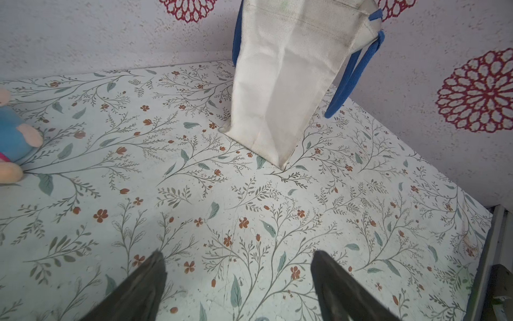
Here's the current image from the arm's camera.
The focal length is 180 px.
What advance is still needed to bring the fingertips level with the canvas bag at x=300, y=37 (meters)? Approximately 0.199 meters.
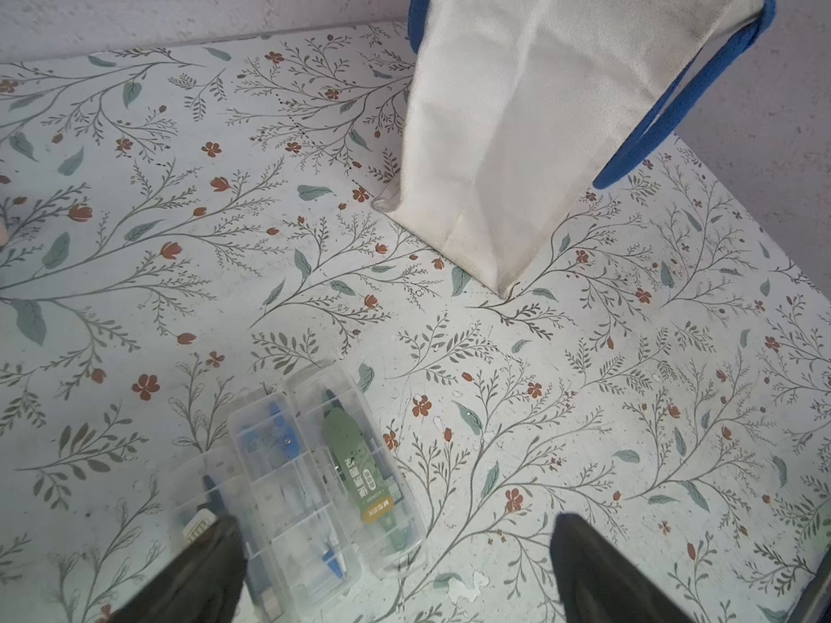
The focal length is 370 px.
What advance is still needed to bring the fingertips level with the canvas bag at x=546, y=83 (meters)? Approximately 0.191 meters.
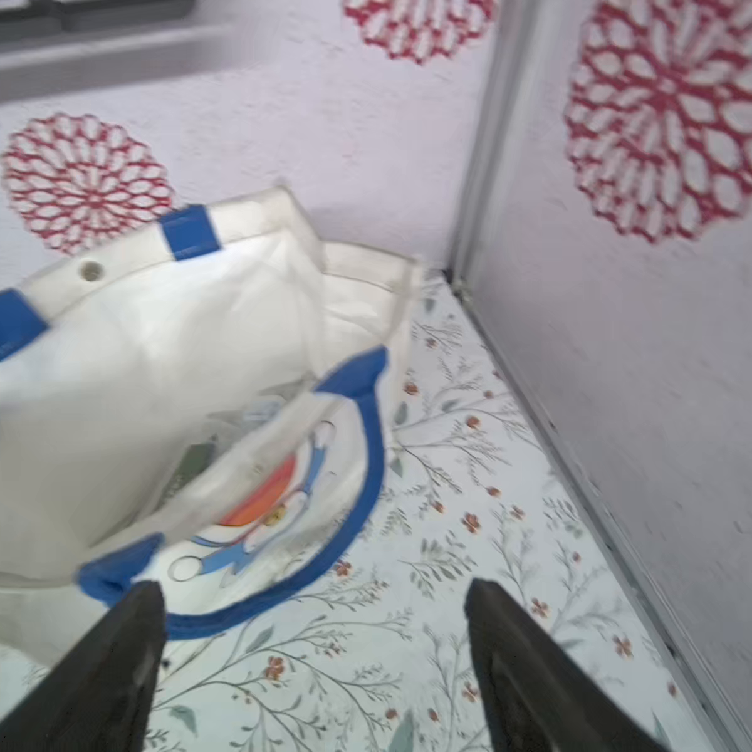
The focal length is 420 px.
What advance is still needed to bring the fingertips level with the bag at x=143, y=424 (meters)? Approximately 0.270 meters.
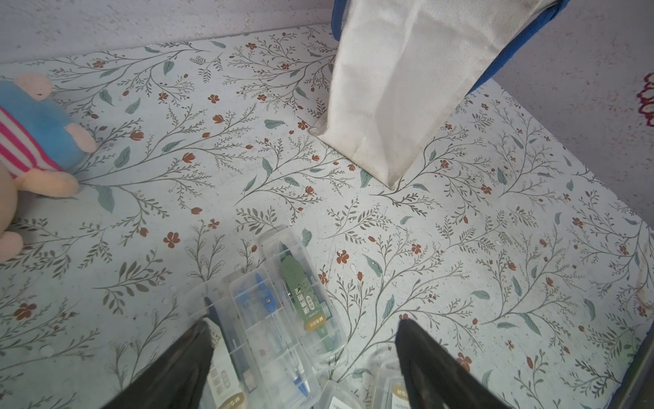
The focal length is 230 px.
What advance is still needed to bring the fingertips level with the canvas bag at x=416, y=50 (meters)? Approximately 0.192 meters.
